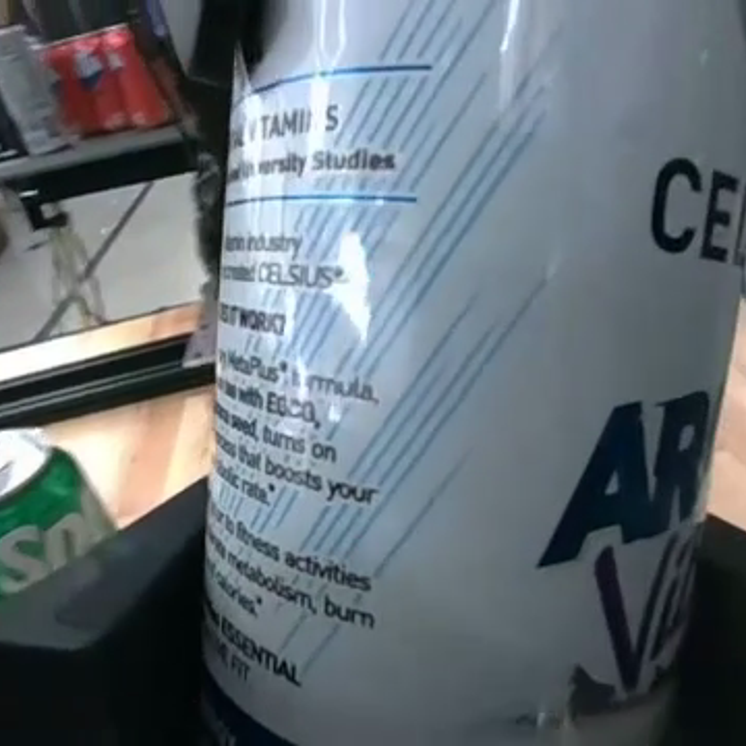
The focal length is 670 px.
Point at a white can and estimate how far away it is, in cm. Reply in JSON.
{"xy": [485, 374], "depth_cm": 5.9}
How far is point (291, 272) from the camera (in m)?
0.064
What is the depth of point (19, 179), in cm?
92.0
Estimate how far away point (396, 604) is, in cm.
6.2
